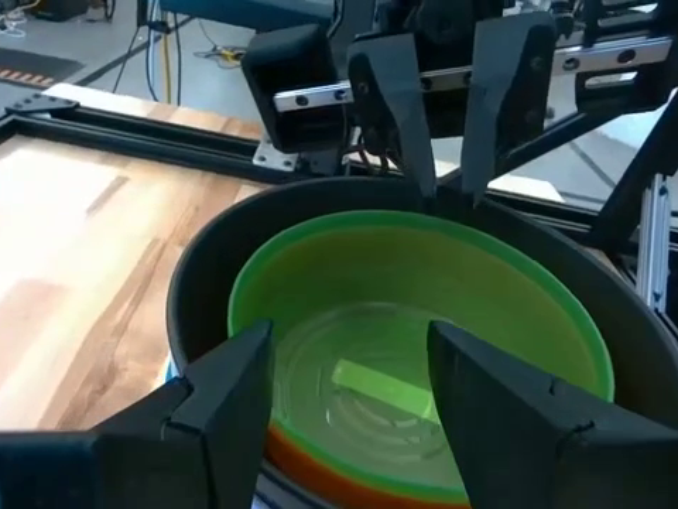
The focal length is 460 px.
I can touch the red bowl at (x=338, y=484) with my fingertips by moving 0.3 centimeters left, 3.3 centimeters down and 1.2 centimeters back.
The axial distance from the jaws to the lime green bowl at (x=411, y=318) is 7.3 centimeters.
With respect to the gripper tips, the lateral displacement of the lime green bowl at (x=411, y=318) is 3.1 centimeters right.
